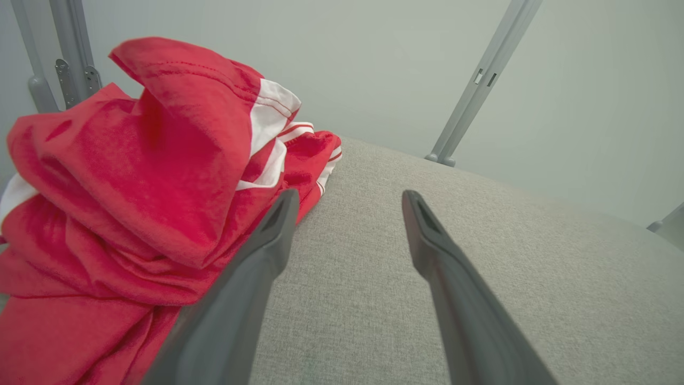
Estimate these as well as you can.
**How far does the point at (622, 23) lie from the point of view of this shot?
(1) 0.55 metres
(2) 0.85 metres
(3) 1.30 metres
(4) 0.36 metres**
(1)

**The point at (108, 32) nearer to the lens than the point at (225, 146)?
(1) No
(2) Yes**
(1)

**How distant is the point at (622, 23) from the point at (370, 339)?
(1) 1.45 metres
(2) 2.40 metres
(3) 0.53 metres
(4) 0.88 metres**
(4)

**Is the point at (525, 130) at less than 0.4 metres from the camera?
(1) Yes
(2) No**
(2)

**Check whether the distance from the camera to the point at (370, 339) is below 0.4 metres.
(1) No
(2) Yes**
(2)

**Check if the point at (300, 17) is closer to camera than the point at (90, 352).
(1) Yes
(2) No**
(2)

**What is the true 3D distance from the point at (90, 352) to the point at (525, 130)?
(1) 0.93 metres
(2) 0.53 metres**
(1)

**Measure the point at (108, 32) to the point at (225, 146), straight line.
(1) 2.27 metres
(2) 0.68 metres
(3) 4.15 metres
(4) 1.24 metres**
(2)

